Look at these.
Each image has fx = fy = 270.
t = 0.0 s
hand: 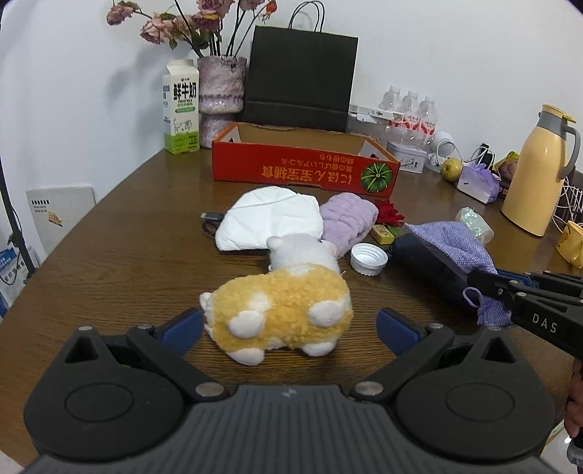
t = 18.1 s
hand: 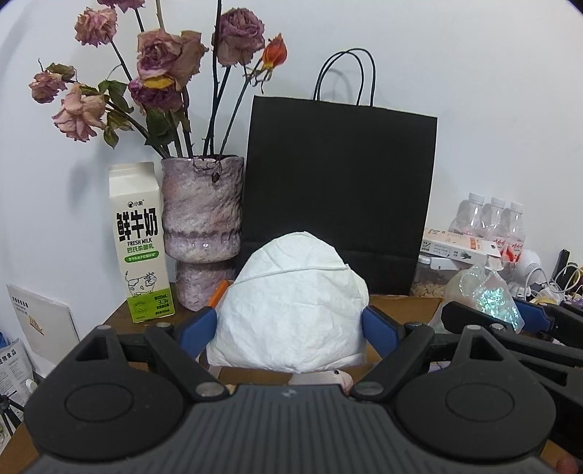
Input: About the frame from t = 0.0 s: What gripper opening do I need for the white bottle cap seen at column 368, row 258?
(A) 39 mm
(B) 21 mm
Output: A
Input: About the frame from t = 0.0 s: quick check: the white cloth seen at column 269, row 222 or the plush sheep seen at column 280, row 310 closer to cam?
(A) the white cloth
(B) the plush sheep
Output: B
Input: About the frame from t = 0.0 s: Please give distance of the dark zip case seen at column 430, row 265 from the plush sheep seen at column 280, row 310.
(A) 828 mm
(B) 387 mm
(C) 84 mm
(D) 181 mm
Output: D
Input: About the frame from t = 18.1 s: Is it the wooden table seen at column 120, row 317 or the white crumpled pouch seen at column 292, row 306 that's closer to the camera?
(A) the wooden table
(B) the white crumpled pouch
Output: B
